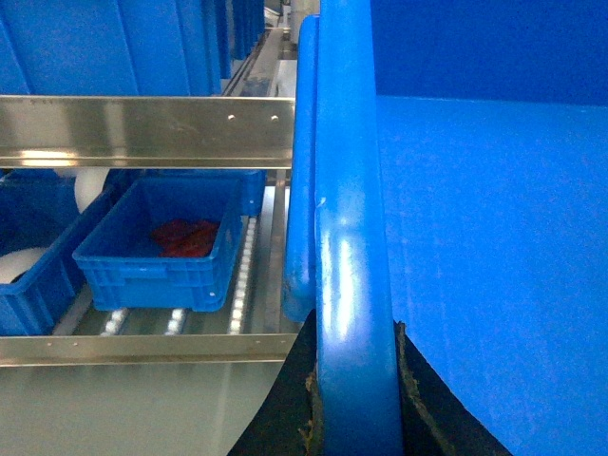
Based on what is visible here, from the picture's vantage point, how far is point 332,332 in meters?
0.075

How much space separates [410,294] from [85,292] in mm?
900

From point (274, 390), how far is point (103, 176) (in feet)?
3.591

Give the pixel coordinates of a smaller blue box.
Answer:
[157, 247]

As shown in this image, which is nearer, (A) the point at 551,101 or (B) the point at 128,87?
(A) the point at 551,101

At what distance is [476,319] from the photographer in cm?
23.9

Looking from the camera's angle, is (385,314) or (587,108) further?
(587,108)

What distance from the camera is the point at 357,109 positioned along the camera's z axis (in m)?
0.100

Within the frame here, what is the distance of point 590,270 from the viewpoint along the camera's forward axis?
0.260 meters

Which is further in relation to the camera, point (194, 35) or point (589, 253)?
point (194, 35)

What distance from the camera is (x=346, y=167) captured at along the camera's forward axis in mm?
92

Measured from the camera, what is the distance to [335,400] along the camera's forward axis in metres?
0.067

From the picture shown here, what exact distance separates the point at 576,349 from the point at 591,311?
29mm

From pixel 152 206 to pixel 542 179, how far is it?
3.244ft

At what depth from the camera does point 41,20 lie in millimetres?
433

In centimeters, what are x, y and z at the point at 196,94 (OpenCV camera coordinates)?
(-14.9, -18.3, 49.2)

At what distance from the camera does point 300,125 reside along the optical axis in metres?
0.114

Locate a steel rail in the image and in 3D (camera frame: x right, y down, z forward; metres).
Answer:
[143, 128], at (-0.222, -0.142, 0.504)

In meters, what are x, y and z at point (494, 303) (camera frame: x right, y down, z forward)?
(0.116, 0.043, 0.244)
